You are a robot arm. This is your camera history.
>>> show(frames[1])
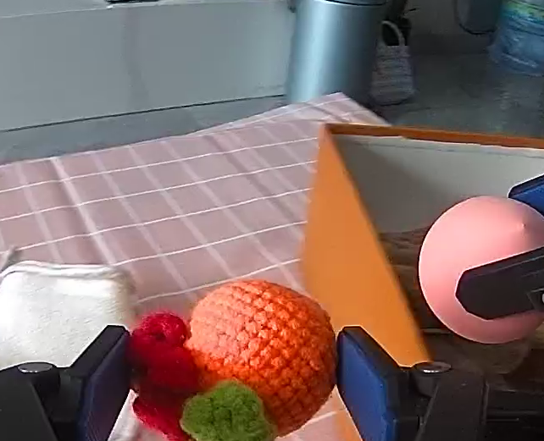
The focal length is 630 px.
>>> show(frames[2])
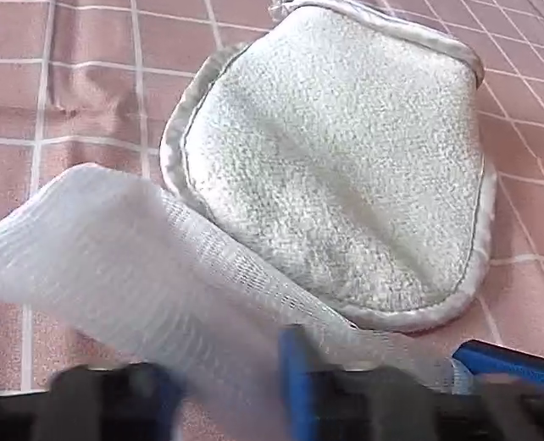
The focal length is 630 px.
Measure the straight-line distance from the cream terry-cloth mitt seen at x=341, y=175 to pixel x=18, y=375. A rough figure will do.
13 cm.
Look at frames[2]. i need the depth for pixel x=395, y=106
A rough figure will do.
25 cm.
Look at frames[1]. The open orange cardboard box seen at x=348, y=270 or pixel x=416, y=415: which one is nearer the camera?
Pixel x=416, y=415.
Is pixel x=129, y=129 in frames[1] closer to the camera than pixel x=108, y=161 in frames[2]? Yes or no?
No.
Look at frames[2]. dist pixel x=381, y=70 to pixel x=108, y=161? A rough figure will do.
12 cm.
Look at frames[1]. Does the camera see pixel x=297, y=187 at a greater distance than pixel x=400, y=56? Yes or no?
No.
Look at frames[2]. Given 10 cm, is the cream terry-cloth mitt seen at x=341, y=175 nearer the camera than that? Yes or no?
No.
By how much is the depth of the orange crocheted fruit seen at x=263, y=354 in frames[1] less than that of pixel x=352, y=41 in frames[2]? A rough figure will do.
12 cm.
